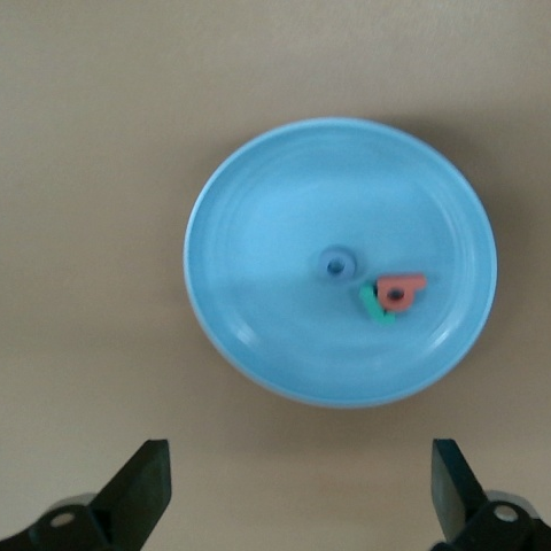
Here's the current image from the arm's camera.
> To point the jaws dead-on at the blue plate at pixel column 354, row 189, how much should they move horizontally and vertically in the gripper's own frame (mm)? Tell me briefly.
24 millimetres right and 108 millimetres up.
> If the end effector travels 85 millimetres straight along where it's pointed, does it stop short of the blue plate?
Yep
